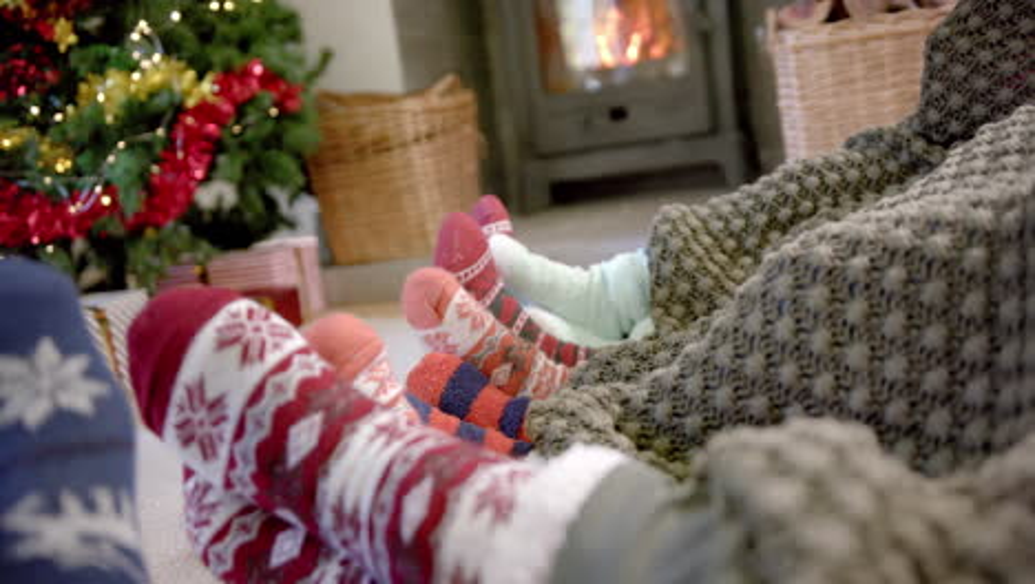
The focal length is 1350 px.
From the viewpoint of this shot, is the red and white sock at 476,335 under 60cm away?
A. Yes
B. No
B

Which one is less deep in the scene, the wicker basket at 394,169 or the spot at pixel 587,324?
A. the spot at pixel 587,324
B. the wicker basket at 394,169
A

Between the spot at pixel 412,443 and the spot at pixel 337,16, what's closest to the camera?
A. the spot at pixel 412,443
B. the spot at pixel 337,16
A

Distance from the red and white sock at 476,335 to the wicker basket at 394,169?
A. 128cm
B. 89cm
A

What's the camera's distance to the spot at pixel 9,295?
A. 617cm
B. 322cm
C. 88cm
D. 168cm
C

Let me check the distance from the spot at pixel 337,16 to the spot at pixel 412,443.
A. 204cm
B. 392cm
A

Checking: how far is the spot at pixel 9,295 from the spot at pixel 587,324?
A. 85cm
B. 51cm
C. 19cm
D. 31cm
A

